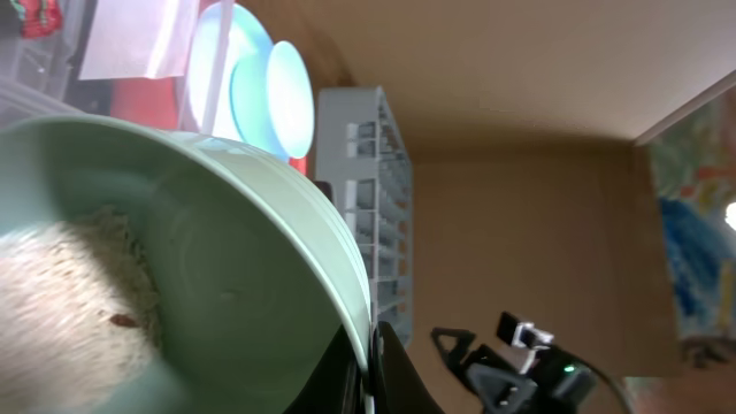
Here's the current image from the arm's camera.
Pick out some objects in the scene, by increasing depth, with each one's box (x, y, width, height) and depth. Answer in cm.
- clear plastic container: [0, 0, 233, 135], 19.0 cm
- light blue bowl: [266, 41, 49, 118], 40.5 cm
- white dish rack: [315, 87, 98, 259], 58.9 cm

